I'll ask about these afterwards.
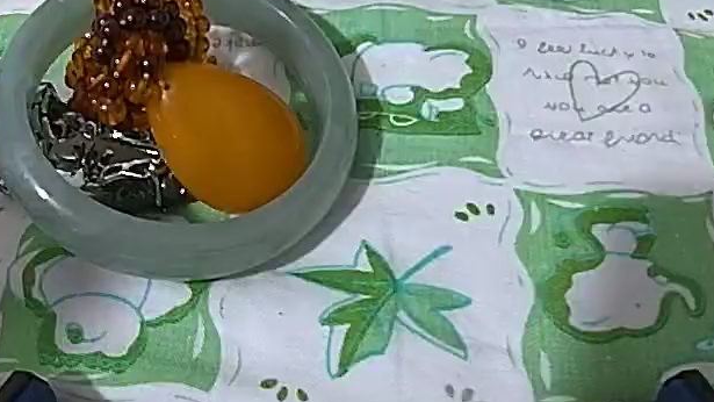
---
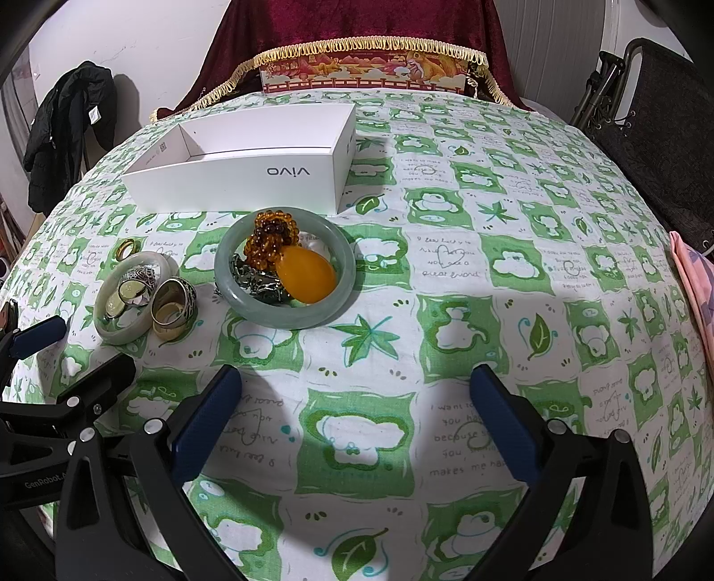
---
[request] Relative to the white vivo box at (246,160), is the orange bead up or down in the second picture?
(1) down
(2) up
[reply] (1) down
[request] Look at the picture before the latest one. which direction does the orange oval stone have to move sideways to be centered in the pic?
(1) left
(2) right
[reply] (2) right
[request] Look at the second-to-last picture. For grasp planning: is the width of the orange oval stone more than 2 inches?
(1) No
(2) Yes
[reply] (1) No
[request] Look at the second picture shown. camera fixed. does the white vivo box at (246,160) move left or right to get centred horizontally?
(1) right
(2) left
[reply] (1) right
